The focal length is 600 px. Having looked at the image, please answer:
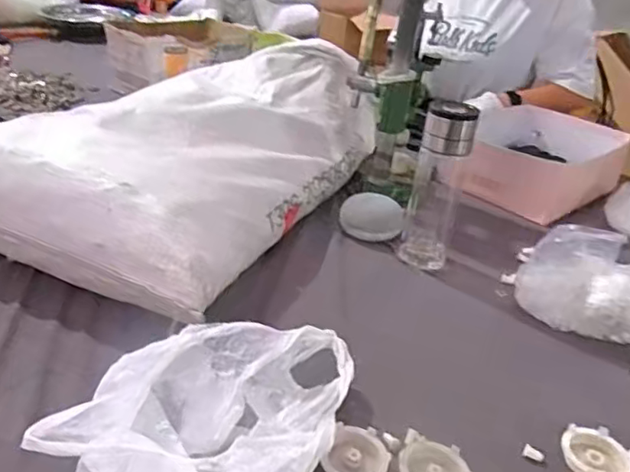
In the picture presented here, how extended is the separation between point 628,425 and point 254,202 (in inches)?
18.22

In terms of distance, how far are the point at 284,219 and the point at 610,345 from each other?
430 mm

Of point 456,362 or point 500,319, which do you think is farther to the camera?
point 500,319

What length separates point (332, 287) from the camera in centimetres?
78.2

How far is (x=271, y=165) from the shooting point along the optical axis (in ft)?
2.561

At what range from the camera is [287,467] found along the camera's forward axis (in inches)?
18.20

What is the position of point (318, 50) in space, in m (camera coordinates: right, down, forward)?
(0.006, -0.335, 1.076)

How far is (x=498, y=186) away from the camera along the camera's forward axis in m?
1.040

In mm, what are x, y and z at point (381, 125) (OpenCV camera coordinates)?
(102, -169, 918)

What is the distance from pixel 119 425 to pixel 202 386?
0.075 m

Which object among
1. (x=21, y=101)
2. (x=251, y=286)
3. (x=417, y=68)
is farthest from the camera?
(x=21, y=101)

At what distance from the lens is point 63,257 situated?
0.676 m

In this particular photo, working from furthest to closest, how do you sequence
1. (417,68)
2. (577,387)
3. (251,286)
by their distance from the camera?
1. (417,68)
2. (251,286)
3. (577,387)

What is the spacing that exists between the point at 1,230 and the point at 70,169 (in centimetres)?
12.0

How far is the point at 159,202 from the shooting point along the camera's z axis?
0.649m

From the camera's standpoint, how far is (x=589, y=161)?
3.515 feet

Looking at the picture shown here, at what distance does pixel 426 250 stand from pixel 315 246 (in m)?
0.157

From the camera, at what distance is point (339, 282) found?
31.28 inches

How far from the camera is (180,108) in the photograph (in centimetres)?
85.1

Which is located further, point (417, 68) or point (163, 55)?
point (163, 55)

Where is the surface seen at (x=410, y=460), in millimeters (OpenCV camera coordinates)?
(82, 194, 523)

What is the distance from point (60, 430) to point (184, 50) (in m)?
0.978

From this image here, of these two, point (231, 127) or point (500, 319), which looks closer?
point (500, 319)
